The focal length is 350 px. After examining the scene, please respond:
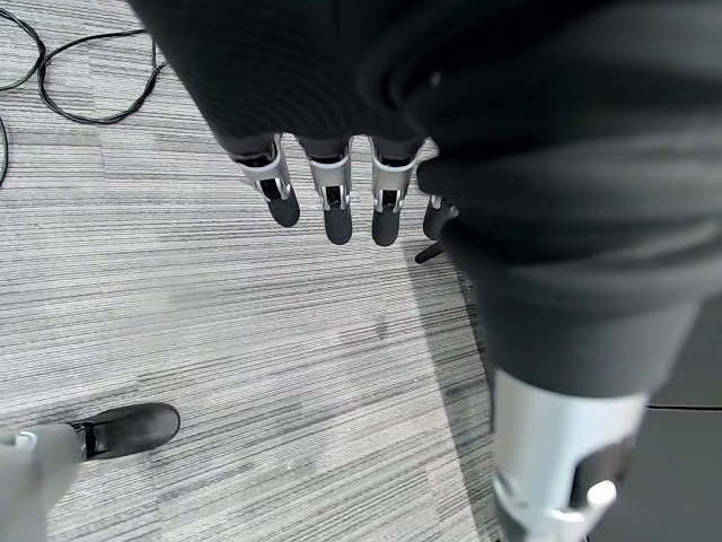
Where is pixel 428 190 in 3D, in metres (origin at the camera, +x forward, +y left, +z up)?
(0.069, -0.012, 0.020)

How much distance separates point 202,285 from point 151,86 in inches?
14.92

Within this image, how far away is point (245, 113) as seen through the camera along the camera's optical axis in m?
0.075

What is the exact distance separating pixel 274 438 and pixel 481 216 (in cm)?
62.7

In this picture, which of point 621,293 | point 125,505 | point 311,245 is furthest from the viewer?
point 311,245

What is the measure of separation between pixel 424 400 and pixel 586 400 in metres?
0.721

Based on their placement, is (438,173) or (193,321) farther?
(193,321)

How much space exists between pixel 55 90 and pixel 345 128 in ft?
2.551

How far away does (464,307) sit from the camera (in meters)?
0.857

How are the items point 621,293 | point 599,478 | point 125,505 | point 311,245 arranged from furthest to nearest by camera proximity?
1. point 311,245
2. point 125,505
3. point 599,478
4. point 621,293

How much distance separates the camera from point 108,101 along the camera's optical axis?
2.012ft

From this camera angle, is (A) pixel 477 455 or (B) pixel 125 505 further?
(A) pixel 477 455

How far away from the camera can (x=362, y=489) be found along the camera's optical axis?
0.655 m

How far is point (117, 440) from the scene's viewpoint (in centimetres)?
49.2

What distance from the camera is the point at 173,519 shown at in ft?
1.706

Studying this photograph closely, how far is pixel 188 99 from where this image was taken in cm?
66.2

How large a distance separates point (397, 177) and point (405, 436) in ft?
2.213

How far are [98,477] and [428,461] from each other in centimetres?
55.6

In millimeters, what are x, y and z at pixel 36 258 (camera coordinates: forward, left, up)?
(516, 483, 50)

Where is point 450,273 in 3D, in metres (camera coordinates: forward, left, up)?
(0.858, -0.200, 0.044)

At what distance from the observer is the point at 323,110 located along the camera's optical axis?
0.235 feet

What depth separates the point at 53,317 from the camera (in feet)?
1.674

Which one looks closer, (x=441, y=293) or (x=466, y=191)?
(x=466, y=191)
